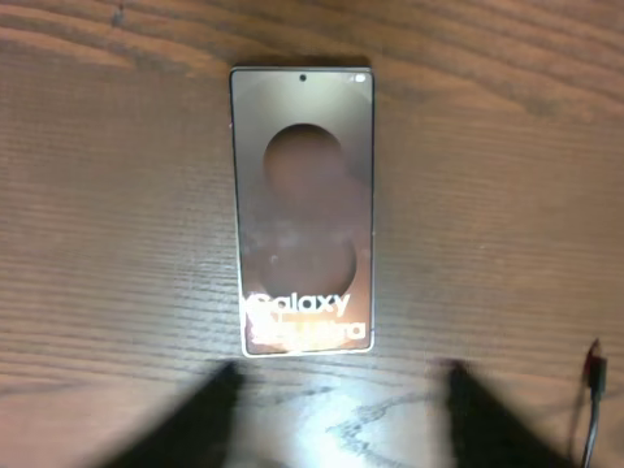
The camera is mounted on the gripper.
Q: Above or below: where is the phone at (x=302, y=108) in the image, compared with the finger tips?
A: above
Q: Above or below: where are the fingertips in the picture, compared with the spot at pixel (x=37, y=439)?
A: above
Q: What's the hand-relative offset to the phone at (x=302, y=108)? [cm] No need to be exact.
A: left: 2, up: 3 and forward: 17
